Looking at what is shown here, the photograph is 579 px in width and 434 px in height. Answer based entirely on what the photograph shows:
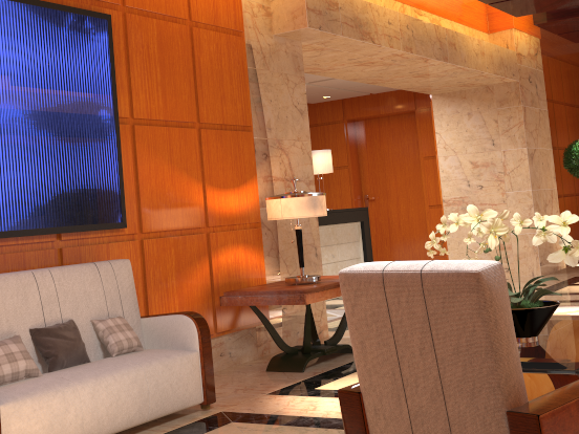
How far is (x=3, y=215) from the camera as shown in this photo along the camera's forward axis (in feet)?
17.1

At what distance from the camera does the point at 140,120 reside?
6.47 m

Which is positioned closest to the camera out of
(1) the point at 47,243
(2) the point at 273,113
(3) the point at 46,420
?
(3) the point at 46,420

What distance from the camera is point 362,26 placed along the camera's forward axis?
9.01 meters

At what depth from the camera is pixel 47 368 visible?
5.05 m

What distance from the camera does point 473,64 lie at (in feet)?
38.5

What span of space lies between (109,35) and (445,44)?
18.9 feet

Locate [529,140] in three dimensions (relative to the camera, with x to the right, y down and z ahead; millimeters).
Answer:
(3376, -1092, 13503)

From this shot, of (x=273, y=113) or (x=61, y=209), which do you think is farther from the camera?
(x=273, y=113)

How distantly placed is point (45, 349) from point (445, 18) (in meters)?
8.46

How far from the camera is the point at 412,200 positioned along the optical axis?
16.1 m

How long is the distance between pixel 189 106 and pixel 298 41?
6.63 ft

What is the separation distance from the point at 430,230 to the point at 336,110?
2635mm

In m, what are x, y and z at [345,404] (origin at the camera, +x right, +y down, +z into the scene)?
(0.17, 0.58, 3.01)

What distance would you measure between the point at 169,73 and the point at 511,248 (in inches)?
315

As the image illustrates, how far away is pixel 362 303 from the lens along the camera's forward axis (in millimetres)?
2867

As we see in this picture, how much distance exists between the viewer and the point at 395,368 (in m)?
2.82

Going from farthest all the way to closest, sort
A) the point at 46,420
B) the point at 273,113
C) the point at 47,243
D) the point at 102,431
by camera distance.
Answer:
the point at 273,113 → the point at 47,243 → the point at 102,431 → the point at 46,420

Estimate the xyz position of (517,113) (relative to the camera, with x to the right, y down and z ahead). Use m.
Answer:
(3.20, -1.47, 13.40)

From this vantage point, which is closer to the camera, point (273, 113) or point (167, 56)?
point (167, 56)

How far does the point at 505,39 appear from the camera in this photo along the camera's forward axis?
44.1 feet

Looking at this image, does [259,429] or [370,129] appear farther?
[370,129]

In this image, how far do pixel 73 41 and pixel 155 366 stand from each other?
2137mm
